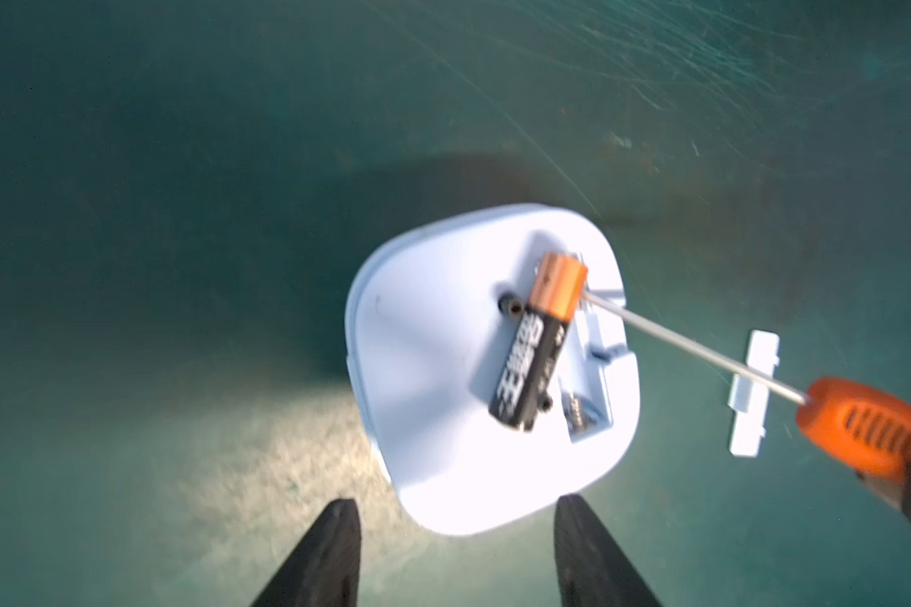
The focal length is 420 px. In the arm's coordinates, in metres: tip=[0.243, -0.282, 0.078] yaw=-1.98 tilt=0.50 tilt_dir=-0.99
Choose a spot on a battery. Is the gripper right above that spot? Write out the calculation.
Battery: pixel (536, 345)
Going straight down, the gripper lands at: (434, 443)
Gap right in the image ≈ 0.027 m
Gap up in the image ≈ 0.027 m
Image right, in the arm's axes = (cos(yaw), sin(yaw)) = (cos(-1.98), sin(-1.98)) = (-0.398, -0.917)
Image up, in the arm's axes = (-sin(yaw), cos(yaw)) = (0.917, -0.398)
Move = gap right · image right + gap up · image up = 0.027 · (-0.398, -0.917) + 0.027 · (0.917, -0.398) = (0.014, -0.036) m
Target = tip + move = (0.243, -0.282) + (0.014, -0.036) = (0.257, -0.318) m
Length of the move = √(0.014² + (-0.036)²) = 0.039 m
Lined up (within 0.02 m)? 0.039 ≥ 0.02, so no
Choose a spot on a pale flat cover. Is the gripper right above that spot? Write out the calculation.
Pale flat cover: pixel (752, 398)
Going straight down, the gripper lands at: (434, 443)
Gap right in the image ≈ 0.167 m
Gap up in the image ≈ -0.017 m, ignoring height (the point only appears above the landing spot because of the viewpoint)
Image right, in the arm's axes = (cos(yaw), sin(yaw)) = (cos(-1.98), sin(-1.98)) = (-0.398, -0.917)
Image up, in the arm's axes = (-sin(yaw), cos(yaw)) = (0.917, -0.398)
Move = gap right · image right + gap up · image up = 0.167 · (-0.398, -0.917) + (-0.017) · (0.917, -0.398) = (-0.082, -0.146) m
Target = tip + move = (0.243, -0.282) + (-0.082, -0.146) = (0.161, -0.428) m
Length of the move = √((-0.082)² + (-0.146)²) = 0.167 m
Lined up (within 0.02 m)? 0.167 ≥ 0.02, so no
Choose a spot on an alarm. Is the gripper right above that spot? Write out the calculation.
Alarm: pixel (426, 353)
Going straight down, the gripper lands at: (434, 443)
Gap right in the image ≈ -0.002 m
Gap up in the image ≈ 0.025 m
Image right, in the arm's axes = (cos(yaw), sin(yaw)) = (cos(-1.98), sin(-1.98)) = (-0.398, -0.917)
Image up, in the arm's axes = (-sin(yaw), cos(yaw)) = (0.917, -0.398)
Move = gap right · image right + gap up · image up = -0.002 · (-0.398, -0.917) + 0.025 · (0.917, -0.398) = (0.024, -0.008) m
Target = tip + move = (0.243, -0.282) + (0.024, -0.008) = (0.267, -0.290) m
Length of the move = √(0.024² + (-0.008)²) = 0.025 m
Lined up (within 0.02 m)? 0.025 ≥ 0.02, so no
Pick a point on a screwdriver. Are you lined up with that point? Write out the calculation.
Screwdriver: pixel (865, 429)
Going straight down, the gripper lands at: (434, 443)
Gap right in the image ≈ 0.092 m
Gap up in the image ≈ 0.014 m
Image right, in the arm's axes = (cos(yaw), sin(yaw)) = (cos(-1.98), sin(-1.98)) = (-0.398, -0.917)
Image up, in the arm's axes = (-sin(yaw), cos(yaw)) = (0.917, -0.398)
Move = gap right · image right + gap up · image up = 0.092 · (-0.398, -0.917) + 0.014 · (0.917, -0.398) = (-0.024, -0.090) m
Target = tip + move = (0.243, -0.282) + (-0.024, -0.090) = (0.219, -0.372) m
Length of the move = √((-0.024)² + (-0.090)²) = 0.093 m
Lined up (within 0.02 m)? 0.093 ≥ 0.02, so no
